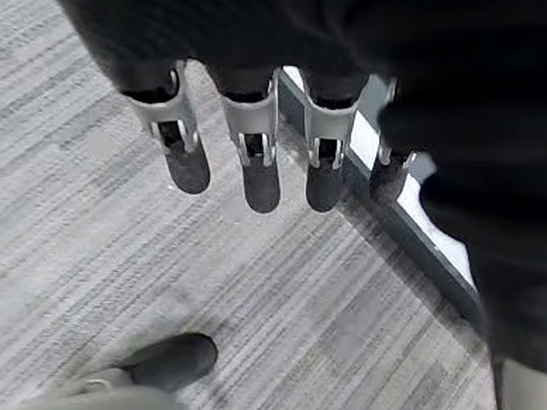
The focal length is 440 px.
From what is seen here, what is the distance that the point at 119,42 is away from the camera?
90 millimetres

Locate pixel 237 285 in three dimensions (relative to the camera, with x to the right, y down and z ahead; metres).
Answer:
(-0.045, 0.102, 0.558)

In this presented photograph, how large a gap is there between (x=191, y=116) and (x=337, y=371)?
0.482m

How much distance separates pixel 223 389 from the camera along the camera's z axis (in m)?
0.521

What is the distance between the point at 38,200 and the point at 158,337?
0.681 feet

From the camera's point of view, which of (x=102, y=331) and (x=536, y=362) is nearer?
(x=536, y=362)

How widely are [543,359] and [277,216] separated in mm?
531

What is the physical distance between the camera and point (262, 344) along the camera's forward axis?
54.2cm

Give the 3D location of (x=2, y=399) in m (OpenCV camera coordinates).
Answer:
(-0.291, 0.211, 0.486)

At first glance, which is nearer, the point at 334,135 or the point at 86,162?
the point at 334,135

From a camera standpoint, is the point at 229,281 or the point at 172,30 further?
the point at 229,281

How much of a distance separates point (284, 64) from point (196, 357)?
18.57 inches

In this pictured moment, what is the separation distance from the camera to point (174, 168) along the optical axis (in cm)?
16.8

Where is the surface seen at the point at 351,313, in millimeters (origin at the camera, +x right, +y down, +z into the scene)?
(105, 146, 572)

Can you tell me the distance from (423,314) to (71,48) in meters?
0.567

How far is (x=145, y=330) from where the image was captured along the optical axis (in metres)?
0.527

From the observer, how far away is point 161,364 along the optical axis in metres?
0.487

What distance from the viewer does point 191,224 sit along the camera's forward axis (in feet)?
1.863

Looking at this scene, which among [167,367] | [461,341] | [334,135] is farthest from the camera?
[461,341]

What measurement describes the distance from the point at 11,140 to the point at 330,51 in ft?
1.882

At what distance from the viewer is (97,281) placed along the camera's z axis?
20.99 inches

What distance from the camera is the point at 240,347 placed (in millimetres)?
537

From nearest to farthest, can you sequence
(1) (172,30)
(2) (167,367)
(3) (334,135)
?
1. (1) (172,30)
2. (3) (334,135)
3. (2) (167,367)
